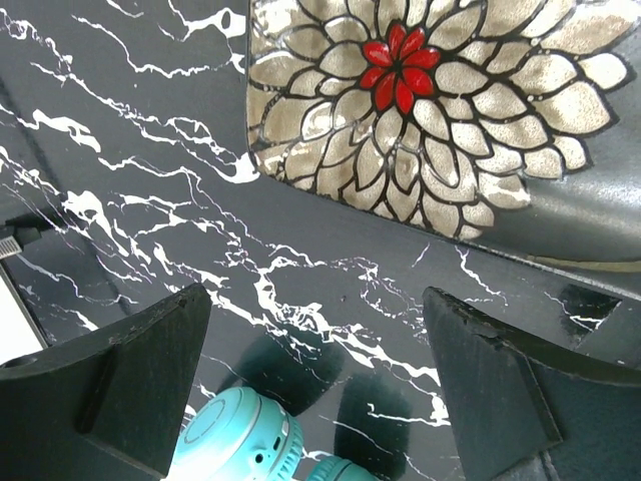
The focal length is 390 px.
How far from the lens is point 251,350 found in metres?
0.27

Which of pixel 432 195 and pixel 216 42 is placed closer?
pixel 432 195

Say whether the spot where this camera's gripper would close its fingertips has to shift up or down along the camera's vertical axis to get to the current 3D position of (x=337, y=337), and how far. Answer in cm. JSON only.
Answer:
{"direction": "down", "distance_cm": 3.5}

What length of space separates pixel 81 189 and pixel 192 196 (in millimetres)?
92

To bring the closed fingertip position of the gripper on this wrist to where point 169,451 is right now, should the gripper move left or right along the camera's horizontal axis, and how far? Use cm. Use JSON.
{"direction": "left", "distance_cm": 4.2}

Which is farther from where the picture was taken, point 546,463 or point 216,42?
point 216,42

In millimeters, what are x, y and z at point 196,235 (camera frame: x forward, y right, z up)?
(234, -75, 5)

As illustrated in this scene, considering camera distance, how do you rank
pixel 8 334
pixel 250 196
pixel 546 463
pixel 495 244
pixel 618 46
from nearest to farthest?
pixel 546 463
pixel 618 46
pixel 495 244
pixel 250 196
pixel 8 334

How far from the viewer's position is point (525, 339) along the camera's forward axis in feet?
0.31

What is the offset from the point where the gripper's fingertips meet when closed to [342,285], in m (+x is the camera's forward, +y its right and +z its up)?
(0.061, 0.013, -0.003)

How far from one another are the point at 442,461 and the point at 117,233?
259mm

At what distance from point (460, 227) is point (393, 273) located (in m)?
0.06

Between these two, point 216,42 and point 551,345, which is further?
point 216,42

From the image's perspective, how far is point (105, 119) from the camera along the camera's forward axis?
0.716 feet

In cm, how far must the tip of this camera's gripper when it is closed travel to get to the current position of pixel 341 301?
6.8

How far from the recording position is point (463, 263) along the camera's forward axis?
0.18 meters

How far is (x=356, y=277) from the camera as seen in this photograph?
0.20 metres

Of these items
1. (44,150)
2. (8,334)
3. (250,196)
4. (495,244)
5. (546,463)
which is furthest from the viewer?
(8,334)

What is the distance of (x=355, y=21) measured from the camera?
13.4 centimetres

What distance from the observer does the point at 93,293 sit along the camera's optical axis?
1.010ft

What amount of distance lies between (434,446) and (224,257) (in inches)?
6.87

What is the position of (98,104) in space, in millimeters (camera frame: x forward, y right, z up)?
(215, -124, 78)

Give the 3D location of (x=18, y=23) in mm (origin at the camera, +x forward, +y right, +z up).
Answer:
(210, -164, 120)

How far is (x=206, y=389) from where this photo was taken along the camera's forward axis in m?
0.31

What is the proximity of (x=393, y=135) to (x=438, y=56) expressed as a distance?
3.1 centimetres

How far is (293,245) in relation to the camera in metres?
0.21

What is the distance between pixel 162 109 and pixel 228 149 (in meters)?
0.04
